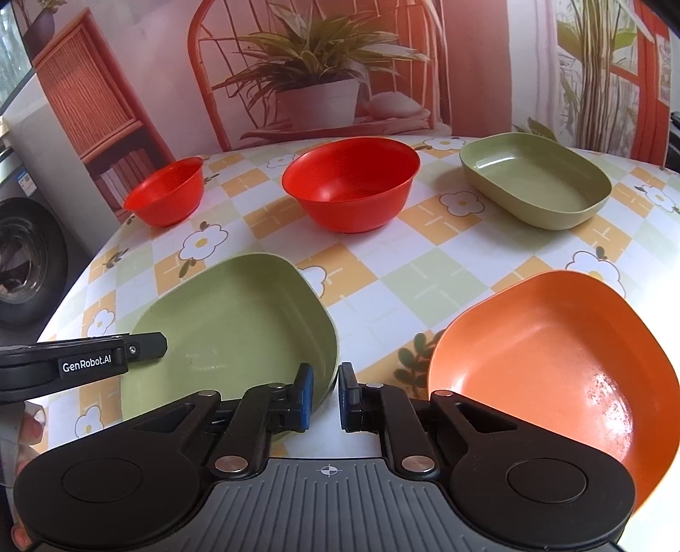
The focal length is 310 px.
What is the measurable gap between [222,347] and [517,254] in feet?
0.740

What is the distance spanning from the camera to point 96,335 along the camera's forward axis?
0.264 m

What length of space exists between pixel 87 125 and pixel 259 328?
65.0cm

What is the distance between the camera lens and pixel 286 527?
0.041m

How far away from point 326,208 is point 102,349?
0.578ft

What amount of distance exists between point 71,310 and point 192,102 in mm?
412

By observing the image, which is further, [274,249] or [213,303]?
[274,249]

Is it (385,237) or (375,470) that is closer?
(375,470)

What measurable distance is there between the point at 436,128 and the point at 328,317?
0.476 m

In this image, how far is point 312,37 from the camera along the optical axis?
37.2cm

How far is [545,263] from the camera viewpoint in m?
0.201

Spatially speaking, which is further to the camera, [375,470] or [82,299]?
[82,299]

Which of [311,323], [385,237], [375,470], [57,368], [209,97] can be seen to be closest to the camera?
[375,470]

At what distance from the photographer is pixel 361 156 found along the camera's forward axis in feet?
0.945

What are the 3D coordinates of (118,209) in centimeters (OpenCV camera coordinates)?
(-49.2, -20.8, 62.1)

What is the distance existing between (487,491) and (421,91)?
0.554 meters

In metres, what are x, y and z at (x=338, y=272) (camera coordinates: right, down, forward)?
(0.010, -0.018, 0.244)

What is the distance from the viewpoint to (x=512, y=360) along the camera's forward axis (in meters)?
0.157

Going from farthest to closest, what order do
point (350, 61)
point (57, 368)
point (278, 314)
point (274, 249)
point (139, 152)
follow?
point (139, 152) → point (350, 61) → point (274, 249) → point (278, 314) → point (57, 368)

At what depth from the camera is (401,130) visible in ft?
1.599

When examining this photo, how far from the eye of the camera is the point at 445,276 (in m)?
0.218

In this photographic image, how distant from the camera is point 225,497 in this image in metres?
0.047

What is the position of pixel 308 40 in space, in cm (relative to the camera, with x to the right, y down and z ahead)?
(-2.5, -40.0, 37.7)
